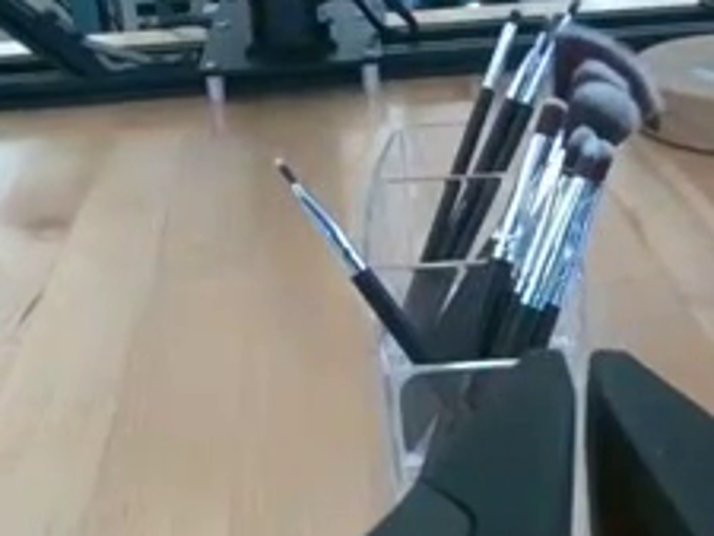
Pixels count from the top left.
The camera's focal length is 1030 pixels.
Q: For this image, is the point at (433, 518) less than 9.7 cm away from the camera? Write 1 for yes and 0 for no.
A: 1
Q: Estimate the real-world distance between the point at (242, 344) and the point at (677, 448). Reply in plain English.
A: I'd say 38.1 cm.
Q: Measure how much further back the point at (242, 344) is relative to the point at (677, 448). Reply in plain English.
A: By about 37.3 cm.
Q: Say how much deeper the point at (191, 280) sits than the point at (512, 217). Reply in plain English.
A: It's 18.1 cm farther away.
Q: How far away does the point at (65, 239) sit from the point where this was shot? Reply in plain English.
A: About 56.6 cm from the camera.
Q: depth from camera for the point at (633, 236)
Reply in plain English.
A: About 51.4 cm.
